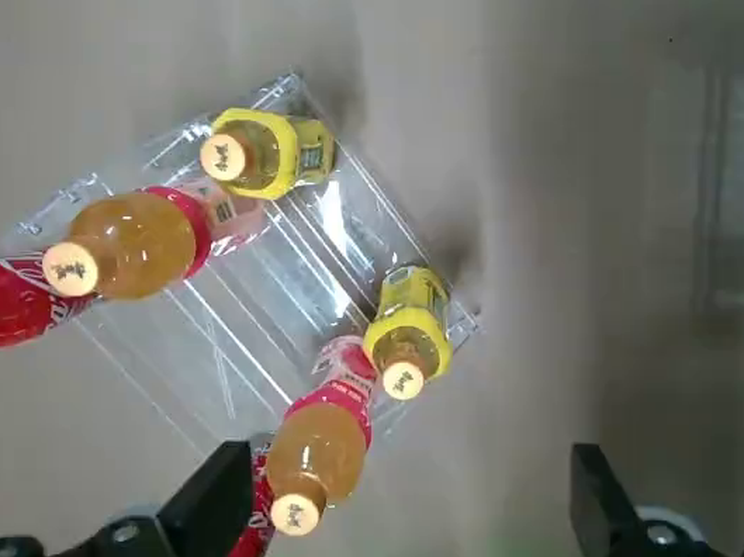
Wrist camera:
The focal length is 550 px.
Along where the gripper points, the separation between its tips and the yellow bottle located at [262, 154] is 22 cm.
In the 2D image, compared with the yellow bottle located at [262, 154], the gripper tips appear lower.
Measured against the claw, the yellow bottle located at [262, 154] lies left.
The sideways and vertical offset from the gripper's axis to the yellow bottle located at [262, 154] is 12 cm to the left and 10 cm up.
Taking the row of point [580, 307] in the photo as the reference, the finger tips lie below it.
